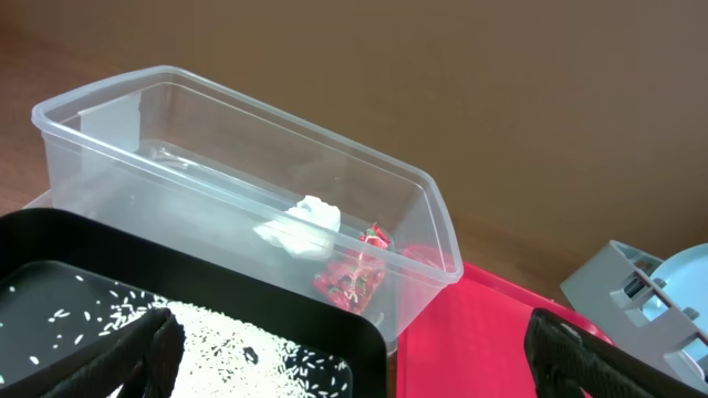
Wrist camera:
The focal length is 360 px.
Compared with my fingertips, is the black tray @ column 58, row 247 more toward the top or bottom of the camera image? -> Top.
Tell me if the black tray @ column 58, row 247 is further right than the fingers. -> Nope.
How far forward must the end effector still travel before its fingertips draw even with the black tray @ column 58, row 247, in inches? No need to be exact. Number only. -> 6
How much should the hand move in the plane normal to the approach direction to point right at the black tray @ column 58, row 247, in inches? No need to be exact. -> 8 left, then 3 down
